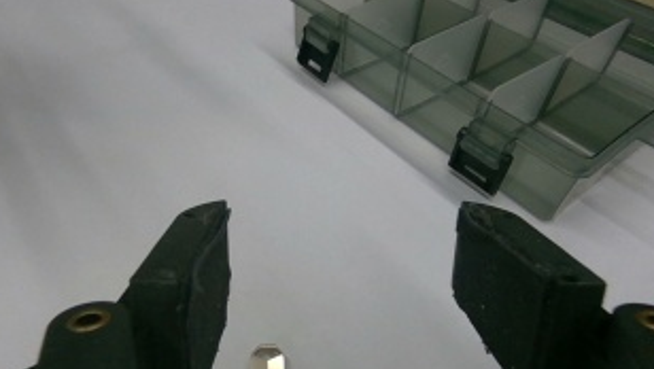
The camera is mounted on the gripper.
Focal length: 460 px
<question>Checking: how far is the surface at (77,134) from the surface at (241,306)?</question>
<answer>Estimated: 14.0 cm.</answer>
<question>How much distance separates the camera from the surface at (323,257)?</question>
<answer>Its depth is about 19.4 cm.</answer>
<question>Compute the depth of the surface at (584,155) in camera coordinates.</question>
<answer>Roughly 18.6 cm.</answer>
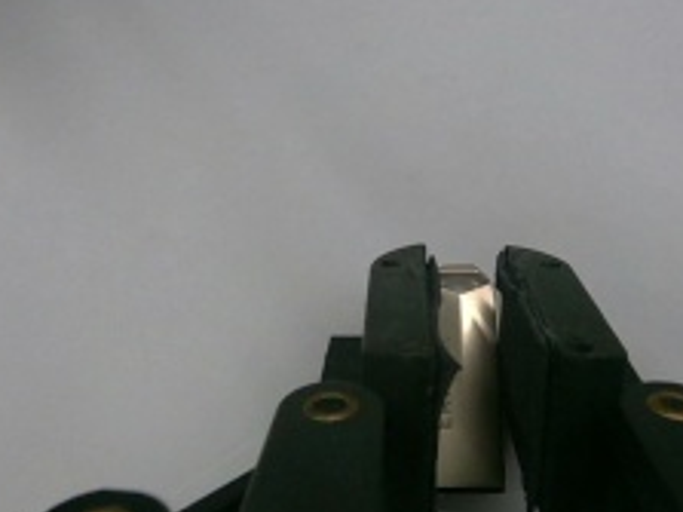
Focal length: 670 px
<question>Checking: how far is the surface at (68,455) from the surface at (47,154)?</question>
<answer>Estimated: 6.8 cm.</answer>
<question>How much distance separates the camera from the surface at (47,154)?</question>
<answer>Its depth is about 14.9 cm.</answer>
<question>Compute the depth of the surface at (464,301) in camera coordinates.</question>
<answer>Roughly 9.7 cm.</answer>
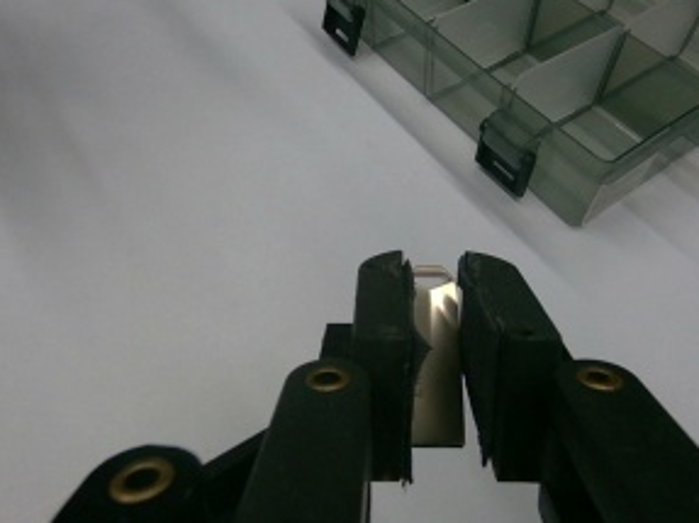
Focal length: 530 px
<question>Checking: how far is the surface at (161,161) from the surface at (66,341)?</question>
<answer>Estimated: 8.9 cm.</answer>
<question>How much distance separates the camera from the surface at (98,397)?</question>
<answer>Its depth is about 18.8 cm.</answer>
<question>Compute the depth of the surface at (66,341) in camera coordinates.</question>
<answer>Roughly 20.0 cm.</answer>
